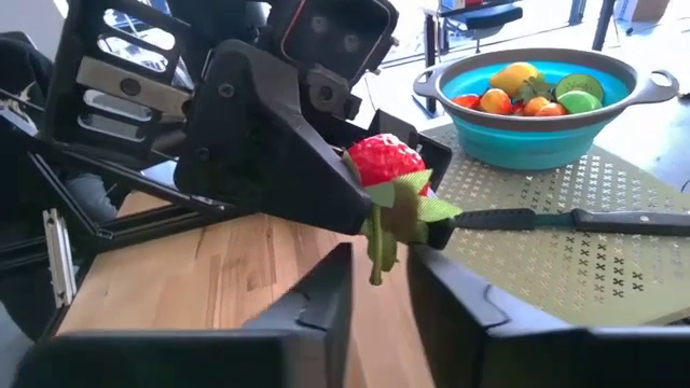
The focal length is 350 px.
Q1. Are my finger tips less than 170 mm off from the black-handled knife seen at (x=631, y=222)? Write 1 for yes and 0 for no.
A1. 0

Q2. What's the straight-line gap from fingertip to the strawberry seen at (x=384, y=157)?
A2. 30 mm.

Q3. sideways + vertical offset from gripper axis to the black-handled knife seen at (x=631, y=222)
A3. 216 mm to the right; 65 mm down.

